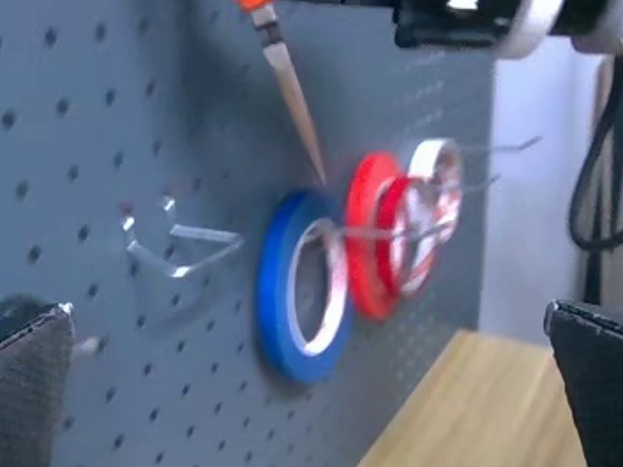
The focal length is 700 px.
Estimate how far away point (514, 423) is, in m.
0.584
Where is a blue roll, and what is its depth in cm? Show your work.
Pixel: (304, 219)
Endpoints: (297, 193), (307, 383)
Size in pixels = √((307 − 297)² + (383 − 193)²) = 190 px
True size ≈ 11.0 cm
Distance = focal length × true size ÷ size in pixels = 700 × 11.0 ÷ 190 = 40.5 cm
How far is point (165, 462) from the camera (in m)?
0.328
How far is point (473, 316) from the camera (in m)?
0.757
